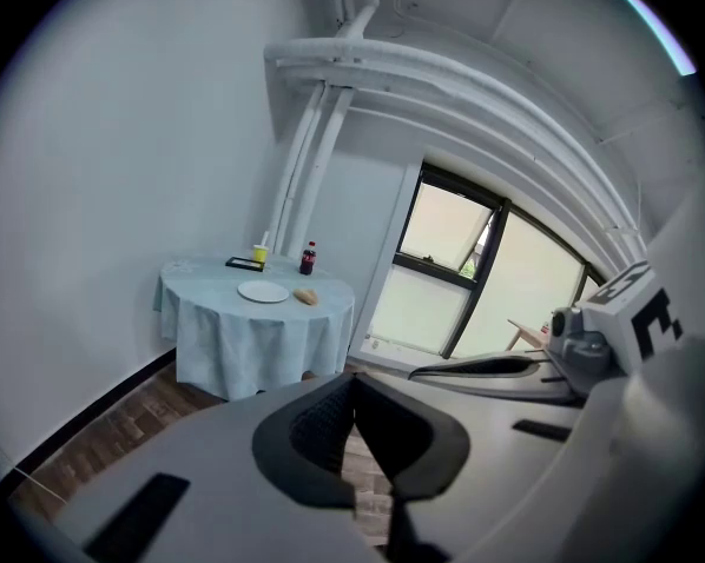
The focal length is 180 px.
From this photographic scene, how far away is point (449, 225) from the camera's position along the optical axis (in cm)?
154.9

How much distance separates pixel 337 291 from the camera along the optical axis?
74.8 centimetres

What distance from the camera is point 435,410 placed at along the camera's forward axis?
5.5 centimetres

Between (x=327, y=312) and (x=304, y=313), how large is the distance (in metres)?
0.074

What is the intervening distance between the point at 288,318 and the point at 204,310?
8.05 inches

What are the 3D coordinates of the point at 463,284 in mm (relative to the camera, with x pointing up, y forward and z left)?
(-21, 1531, -1050)

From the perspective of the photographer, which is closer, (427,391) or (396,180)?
(427,391)

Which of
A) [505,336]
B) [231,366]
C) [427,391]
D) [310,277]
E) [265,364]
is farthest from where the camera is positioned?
[505,336]

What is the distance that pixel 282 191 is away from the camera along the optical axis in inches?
40.88

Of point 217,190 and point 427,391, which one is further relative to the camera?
point 217,190

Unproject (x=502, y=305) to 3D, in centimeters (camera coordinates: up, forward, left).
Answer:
(-23.9, 155.4, -158.4)

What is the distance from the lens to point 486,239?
4.885 feet

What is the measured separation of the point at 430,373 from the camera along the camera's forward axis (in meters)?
0.115

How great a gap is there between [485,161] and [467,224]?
1.998 ft

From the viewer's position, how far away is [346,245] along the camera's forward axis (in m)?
1.290

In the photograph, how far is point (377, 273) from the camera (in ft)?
4.311

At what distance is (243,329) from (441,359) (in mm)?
1891

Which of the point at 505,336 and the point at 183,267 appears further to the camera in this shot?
the point at 505,336

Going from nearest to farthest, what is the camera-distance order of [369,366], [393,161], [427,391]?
[427,391]
[393,161]
[369,366]

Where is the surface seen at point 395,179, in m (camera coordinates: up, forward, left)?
(0.729, 1.164, -0.308)

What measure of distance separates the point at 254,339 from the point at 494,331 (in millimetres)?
2220

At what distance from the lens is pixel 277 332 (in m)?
0.408

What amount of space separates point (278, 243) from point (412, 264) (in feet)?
3.596
